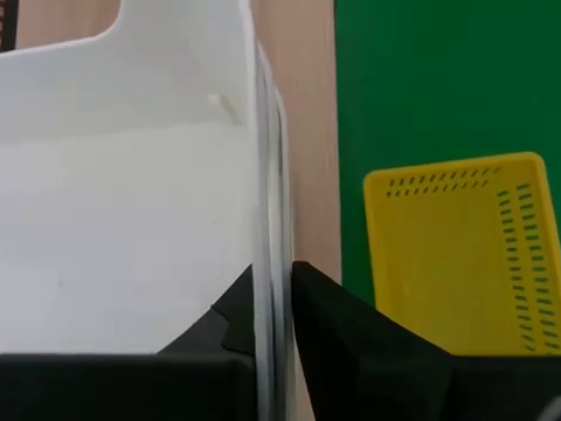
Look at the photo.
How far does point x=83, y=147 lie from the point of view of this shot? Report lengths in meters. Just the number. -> 0.149
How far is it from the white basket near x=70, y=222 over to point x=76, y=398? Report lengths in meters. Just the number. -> 0.128
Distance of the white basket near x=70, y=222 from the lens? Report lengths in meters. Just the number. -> 0.144
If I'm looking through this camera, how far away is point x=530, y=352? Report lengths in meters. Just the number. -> 0.284
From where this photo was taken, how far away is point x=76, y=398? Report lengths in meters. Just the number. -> 0.034
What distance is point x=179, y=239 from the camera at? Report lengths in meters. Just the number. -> 0.140
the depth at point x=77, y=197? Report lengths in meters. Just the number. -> 0.145
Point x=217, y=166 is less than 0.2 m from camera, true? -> Yes
